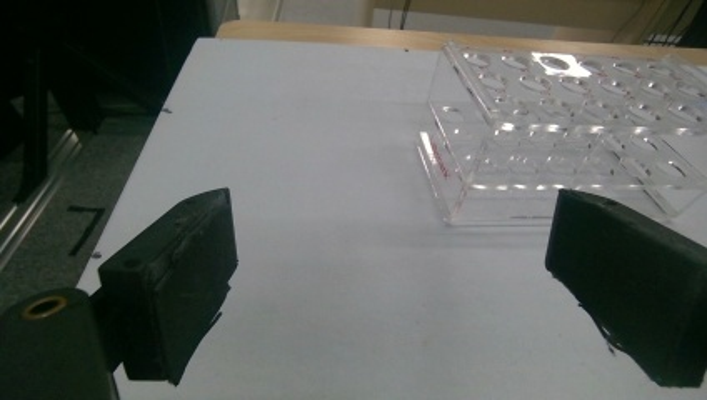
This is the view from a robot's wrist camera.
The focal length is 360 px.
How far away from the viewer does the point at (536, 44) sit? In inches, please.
That's 18.3 in.
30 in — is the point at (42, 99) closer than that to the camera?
No
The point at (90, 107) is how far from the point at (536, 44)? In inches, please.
About 54.2 in.
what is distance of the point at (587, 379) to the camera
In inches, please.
6.1 in or so.
